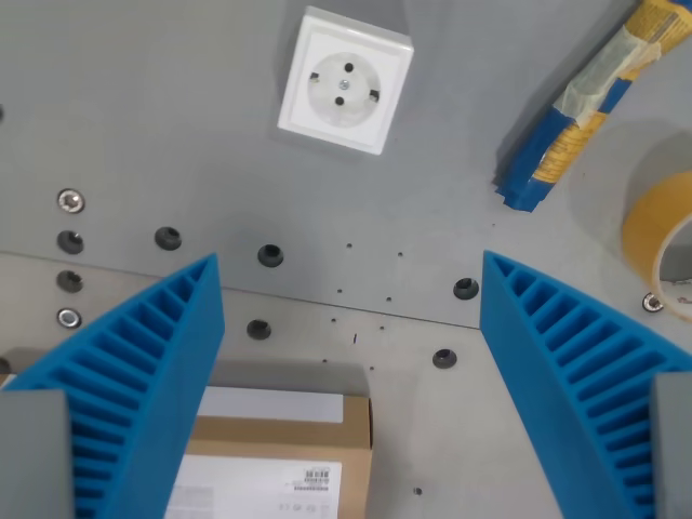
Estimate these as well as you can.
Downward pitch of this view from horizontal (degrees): 64
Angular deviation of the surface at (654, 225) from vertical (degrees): 0
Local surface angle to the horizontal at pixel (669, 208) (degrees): 89
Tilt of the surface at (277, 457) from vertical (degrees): 84
